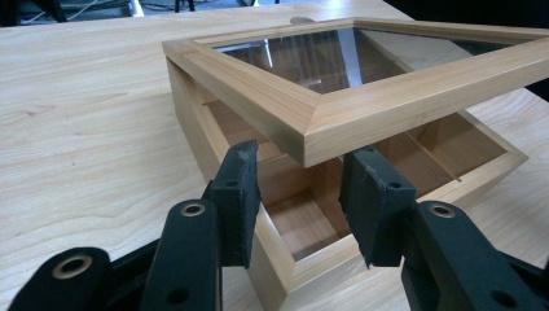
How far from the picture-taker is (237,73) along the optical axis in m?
0.160

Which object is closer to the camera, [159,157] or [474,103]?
[474,103]

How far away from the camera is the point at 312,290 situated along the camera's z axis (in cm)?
17.0

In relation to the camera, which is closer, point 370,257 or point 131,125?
point 370,257

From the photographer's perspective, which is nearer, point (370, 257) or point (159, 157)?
point (370, 257)

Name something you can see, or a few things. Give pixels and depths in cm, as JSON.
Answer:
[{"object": "box", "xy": [284, 258], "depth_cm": 14.8}]

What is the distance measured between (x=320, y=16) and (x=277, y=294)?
521mm

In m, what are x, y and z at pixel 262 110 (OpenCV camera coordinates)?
(-0.005, -0.017, 0.104)

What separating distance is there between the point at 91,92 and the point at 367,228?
35.2cm

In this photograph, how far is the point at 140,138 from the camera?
0.287 meters

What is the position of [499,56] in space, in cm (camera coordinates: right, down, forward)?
(13.4, -5.9, 16.6)

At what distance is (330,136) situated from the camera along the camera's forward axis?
0.090 metres

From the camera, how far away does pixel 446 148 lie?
0.271 meters

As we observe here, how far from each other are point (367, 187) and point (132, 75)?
0.356 metres

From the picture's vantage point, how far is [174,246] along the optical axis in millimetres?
58

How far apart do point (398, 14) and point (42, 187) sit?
0.662 m

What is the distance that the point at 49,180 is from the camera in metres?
0.243

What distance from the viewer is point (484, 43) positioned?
0.227 metres
